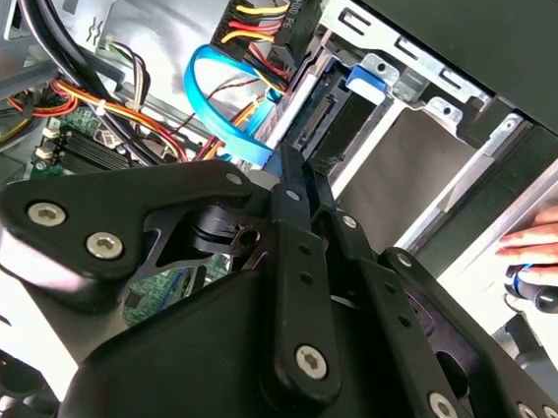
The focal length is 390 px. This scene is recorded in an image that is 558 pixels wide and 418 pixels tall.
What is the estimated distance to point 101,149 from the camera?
31.8cm

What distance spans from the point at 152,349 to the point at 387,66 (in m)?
0.142

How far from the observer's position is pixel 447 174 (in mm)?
196

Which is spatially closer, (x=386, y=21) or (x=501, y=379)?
(x=501, y=379)

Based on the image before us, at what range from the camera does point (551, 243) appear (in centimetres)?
36.1

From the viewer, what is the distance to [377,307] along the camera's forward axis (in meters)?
0.086

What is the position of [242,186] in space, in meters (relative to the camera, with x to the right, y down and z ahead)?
(-0.010, -0.006, 0.110)

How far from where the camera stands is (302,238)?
0.097 m

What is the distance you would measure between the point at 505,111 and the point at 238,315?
14.3 centimetres

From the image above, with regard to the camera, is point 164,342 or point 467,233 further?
point 467,233

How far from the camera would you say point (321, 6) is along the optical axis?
0.457 feet

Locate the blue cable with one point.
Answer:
[200,102]

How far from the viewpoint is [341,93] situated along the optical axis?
0.171 metres

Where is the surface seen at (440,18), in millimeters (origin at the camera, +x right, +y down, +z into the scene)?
(58, -68, 138)

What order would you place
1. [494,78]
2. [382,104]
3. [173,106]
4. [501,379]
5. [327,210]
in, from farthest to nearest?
[173,106]
[382,104]
[494,78]
[327,210]
[501,379]

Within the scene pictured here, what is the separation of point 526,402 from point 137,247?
0.085 metres

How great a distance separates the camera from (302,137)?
18.2 centimetres

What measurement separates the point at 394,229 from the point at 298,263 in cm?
16.8
